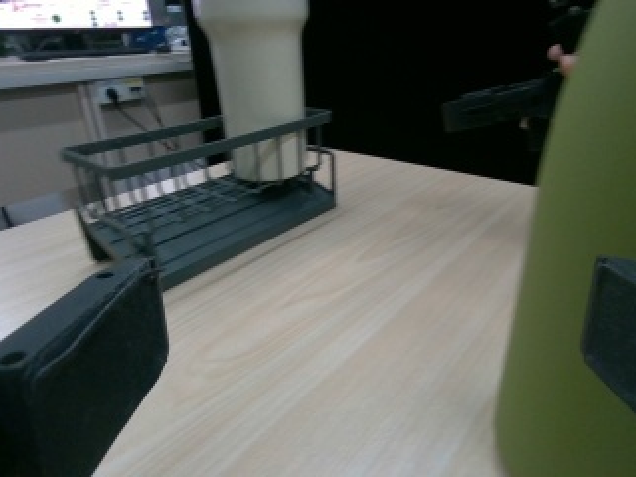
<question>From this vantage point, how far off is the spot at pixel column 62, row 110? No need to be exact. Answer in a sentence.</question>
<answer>The spot at pixel column 62, row 110 sits about 152 centimeters away.</answer>
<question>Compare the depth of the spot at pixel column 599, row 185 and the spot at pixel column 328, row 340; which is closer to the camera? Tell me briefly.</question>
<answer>Closer: the spot at pixel column 599, row 185</answer>
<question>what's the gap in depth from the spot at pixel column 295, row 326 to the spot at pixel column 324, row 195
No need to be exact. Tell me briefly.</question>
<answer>18 centimeters, approximately.</answer>
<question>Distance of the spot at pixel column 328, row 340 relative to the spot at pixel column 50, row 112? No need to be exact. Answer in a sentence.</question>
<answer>The distance is about 159 centimeters.</answer>
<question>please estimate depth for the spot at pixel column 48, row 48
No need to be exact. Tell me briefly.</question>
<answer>Around 178 centimeters.</answer>
